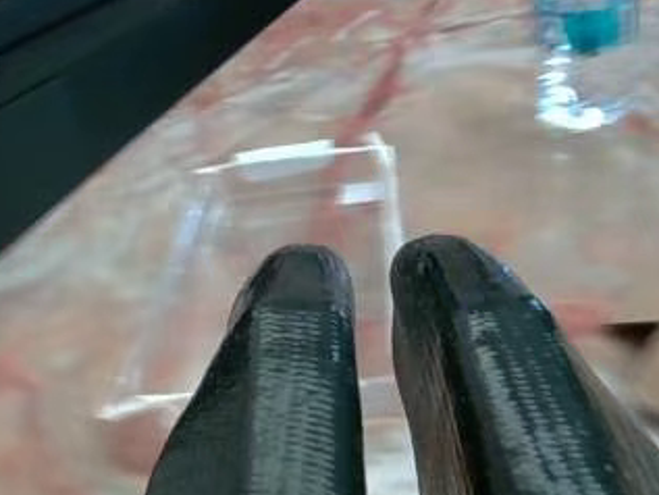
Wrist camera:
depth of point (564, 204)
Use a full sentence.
Point (564, 204) sits 15 inches from the camera.
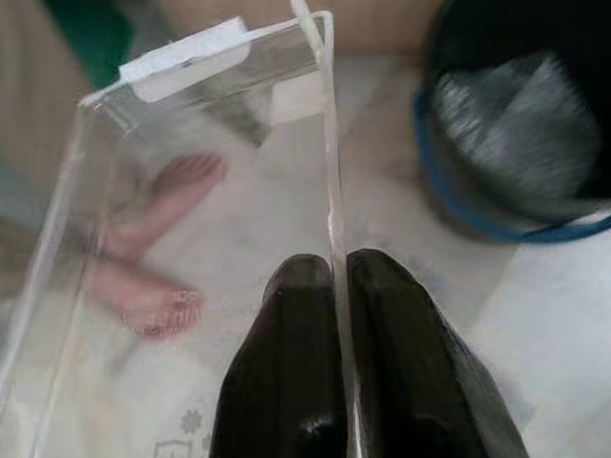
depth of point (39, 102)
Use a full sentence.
Point (39, 102) sits 17 inches from the camera.
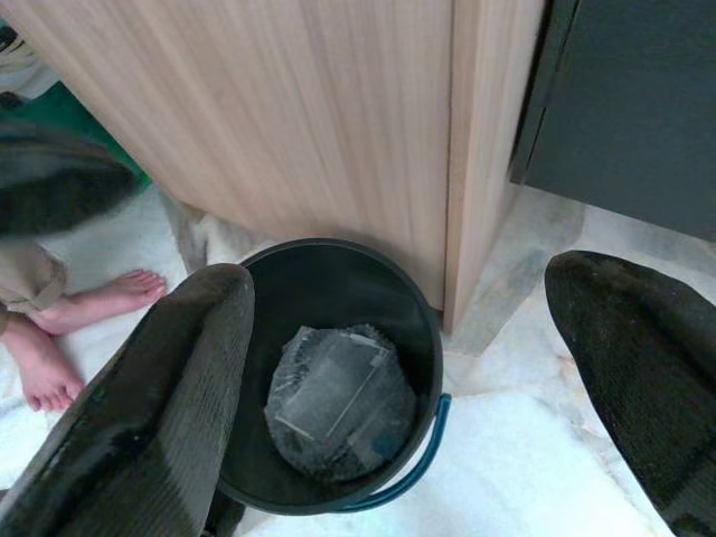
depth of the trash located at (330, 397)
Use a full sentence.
The trash located at (330, 397) sits 24 inches from the camera.
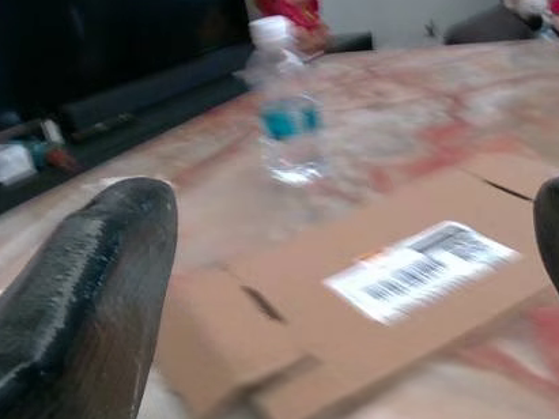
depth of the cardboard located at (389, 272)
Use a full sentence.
The cardboard located at (389, 272) sits 12 inches from the camera.
